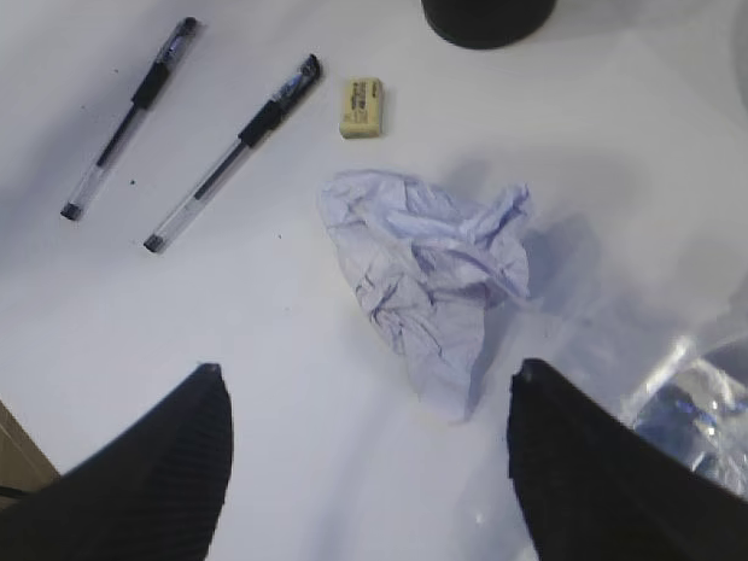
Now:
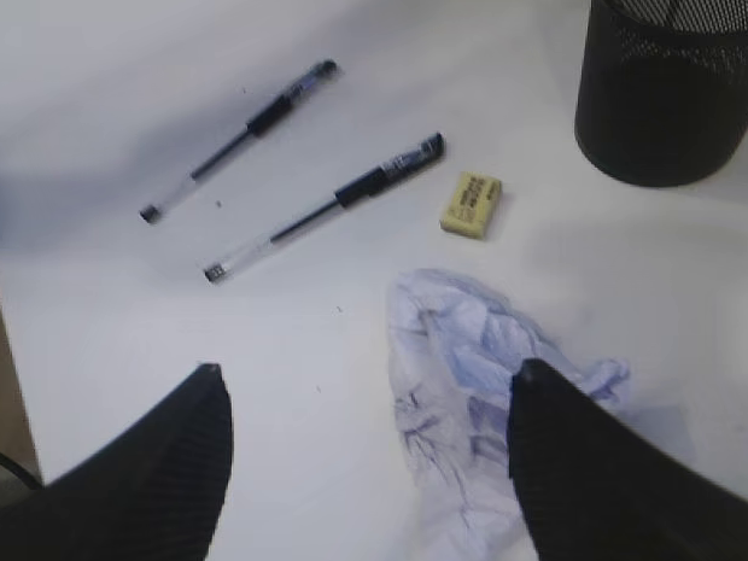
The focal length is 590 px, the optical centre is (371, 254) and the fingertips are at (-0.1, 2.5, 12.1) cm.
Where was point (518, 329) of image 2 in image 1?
[434, 192]
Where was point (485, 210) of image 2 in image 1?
[375, 107]
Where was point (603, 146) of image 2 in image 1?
[453, 22]
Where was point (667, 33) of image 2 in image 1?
out of view
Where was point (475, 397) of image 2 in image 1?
[416, 243]
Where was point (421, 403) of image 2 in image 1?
[376, 281]
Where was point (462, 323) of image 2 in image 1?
[387, 199]
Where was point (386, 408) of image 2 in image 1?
[349, 300]
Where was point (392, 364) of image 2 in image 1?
[341, 259]
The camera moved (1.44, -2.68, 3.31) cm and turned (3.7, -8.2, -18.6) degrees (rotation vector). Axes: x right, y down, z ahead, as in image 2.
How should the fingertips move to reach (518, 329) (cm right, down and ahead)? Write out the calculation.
Same point in image 1: (434, 192)
Lens distortion: small
With the camera's turn undone = (434, 192) rotated by (-3.7, 8.2, 18.6) degrees = (530, 266)
Shift in y = 266 - 329 = -63 px
Pixels from centre = 266 - 254 = 12 px
Depth = (focal length * move down - pixels from centre * move ahead) / shift = (590 * (-2.68) - 12 * 3.31) / (-63) = (-1581.2 - 39.72) / (-63) = -1620.92 / (-63) = 25.7 cm
Right of the camera = (x - centre x) * depth / focal length = (518 - 371) * 25.7 / 590 = 6.4 cm
Down from the camera = (y - centre y) * depth / focal length = (329 - 254) * 25.7 / 590 = 3.3 cm
From the fingertips = (right, down, depth) - fingertips = (6.4, 3.3, 25.7) - (-0.1, 2.5, 12.1) = (6.5, 0.8, 13.6) cm
Between the fingers? no
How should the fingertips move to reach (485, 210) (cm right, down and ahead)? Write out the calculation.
Same point in image 1: (375, 107)
Lens distortion: small
With the camera's turn undone = (375, 107) rotated by (-3.7, 8.2, 18.6) degrees = (499, 167)
Shift in y = 167 - 210 = -43 px
Pixels from centre = 167 - 254 = -87 px
Depth = (focal length * move down - pixels from centre * move ahead) / shift = (590 * (-2.68) - (-87) * 3.31) / (-43) = (-1581.2 - (-287.97)) / (-43) = -1293.23 / (-43) = 30.1 cm
Right of the camera = (x - centre x) * depth / focal length = (485 - 371) * 30.1 / 590 = 5.8 cm
Down from the camera = (y - centre y) * depth / focal length = (210 - 254) * 30.1 / 590 = -2.2 cm
From the fingertips = (right, down, depth) - fingertips = (5.8, -2.2, 30.1) - (-0.1, 2.5, 12.1) = (5.9, -4.7, 18.0) cm
Between the fingers? no
